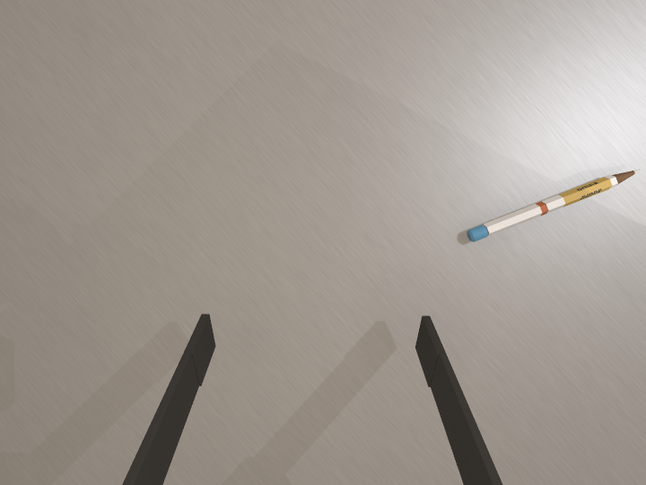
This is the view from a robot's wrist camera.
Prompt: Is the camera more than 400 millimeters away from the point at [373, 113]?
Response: no

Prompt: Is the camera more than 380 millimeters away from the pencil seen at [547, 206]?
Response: no

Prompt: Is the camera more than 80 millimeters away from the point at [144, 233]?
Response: yes

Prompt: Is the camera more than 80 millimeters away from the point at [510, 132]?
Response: yes

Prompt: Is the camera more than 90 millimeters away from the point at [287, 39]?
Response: yes

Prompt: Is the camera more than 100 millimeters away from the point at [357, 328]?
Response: yes

